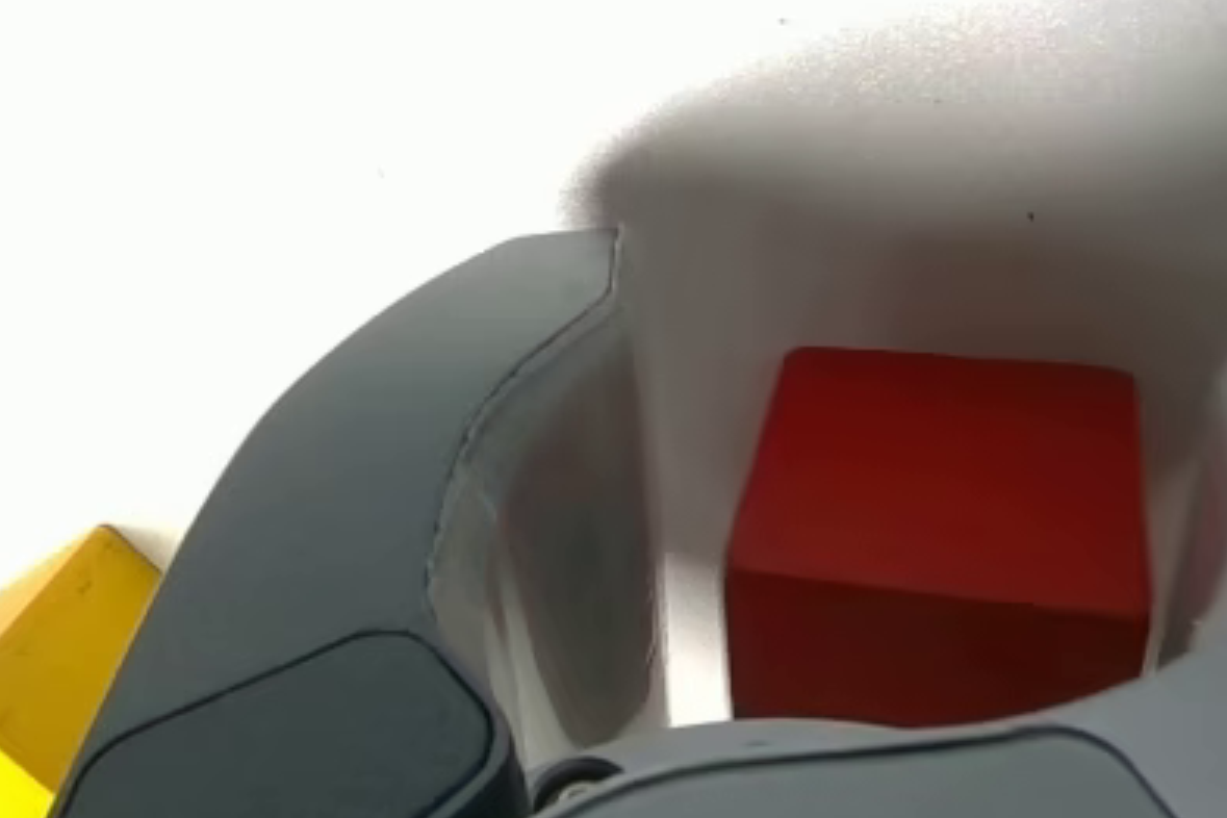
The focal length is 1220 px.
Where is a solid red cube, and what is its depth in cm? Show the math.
Location: (935, 563)
Edges: (732, 538), (1144, 538)
Size in the image = 1144 - 732 = 412 px
Real size ≈ 3.8 cm
Depth = focal length · real size / size in the image = 1220 · 3.8 / 412 = 11.3 cm
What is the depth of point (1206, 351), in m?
0.135
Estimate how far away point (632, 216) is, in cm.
14.6
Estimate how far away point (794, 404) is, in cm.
13.5
